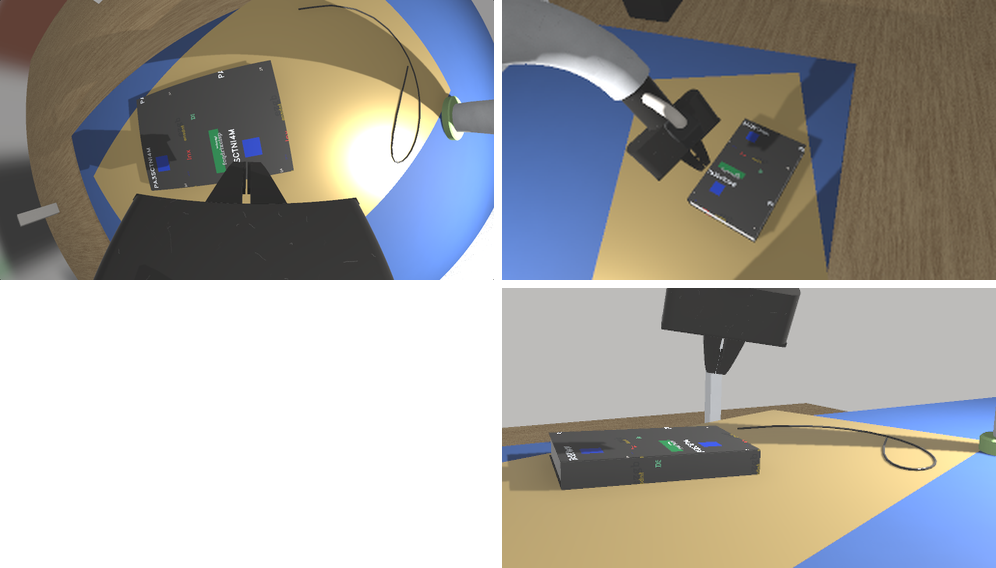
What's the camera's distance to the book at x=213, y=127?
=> Approximately 21.1 cm.
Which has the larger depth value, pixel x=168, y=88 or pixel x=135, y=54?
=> Looks like pixel x=135, y=54.
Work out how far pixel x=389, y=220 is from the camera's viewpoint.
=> Close to 20.9 cm.
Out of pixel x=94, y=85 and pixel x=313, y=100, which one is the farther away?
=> Looks like pixel x=94, y=85.
